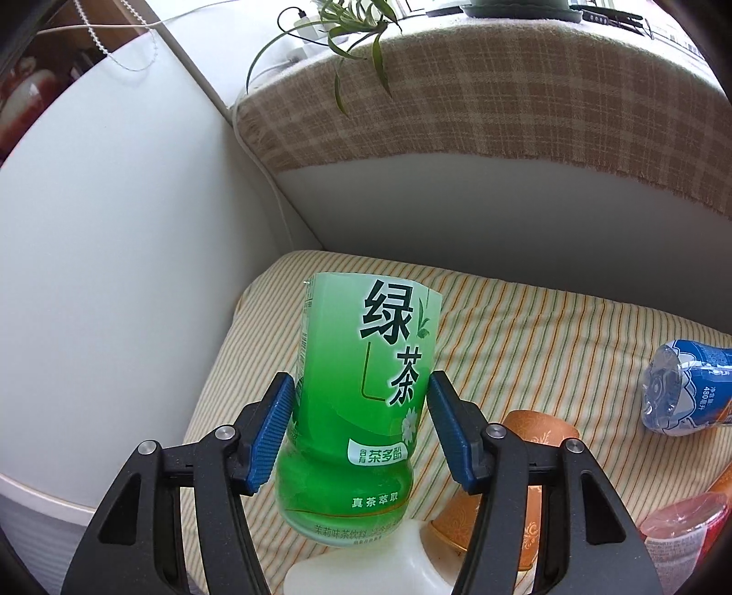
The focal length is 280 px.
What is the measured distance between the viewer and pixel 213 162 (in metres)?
0.309

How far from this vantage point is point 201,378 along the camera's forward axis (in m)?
0.358

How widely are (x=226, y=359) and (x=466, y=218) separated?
32.5 centimetres

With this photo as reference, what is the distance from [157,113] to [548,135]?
42.2 cm

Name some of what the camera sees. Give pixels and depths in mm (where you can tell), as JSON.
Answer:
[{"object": "copper cup", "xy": [535, 426], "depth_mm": 115}, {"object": "striped cushion", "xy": [526, 320], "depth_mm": 191}, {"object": "green tea-label cup", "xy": [361, 402], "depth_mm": 92}, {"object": "plaid-covered sill", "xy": [457, 105], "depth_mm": 189}, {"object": "white cup", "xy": [366, 567]}]

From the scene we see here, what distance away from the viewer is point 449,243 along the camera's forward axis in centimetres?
34.3

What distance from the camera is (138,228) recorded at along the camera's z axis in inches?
9.82

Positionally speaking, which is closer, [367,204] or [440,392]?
[440,392]

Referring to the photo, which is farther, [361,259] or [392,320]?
[361,259]

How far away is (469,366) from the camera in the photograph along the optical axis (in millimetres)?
193

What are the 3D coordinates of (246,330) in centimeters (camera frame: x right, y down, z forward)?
(-13.3, 3.0, 31.1)

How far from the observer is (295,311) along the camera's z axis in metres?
0.293

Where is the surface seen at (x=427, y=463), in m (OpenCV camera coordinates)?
(0.046, 0.110, 0.169)

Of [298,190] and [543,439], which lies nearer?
[543,439]

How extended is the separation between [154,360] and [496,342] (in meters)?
0.389

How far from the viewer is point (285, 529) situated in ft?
0.564

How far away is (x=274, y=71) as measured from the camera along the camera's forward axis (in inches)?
11.85

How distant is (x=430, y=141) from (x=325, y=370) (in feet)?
0.798
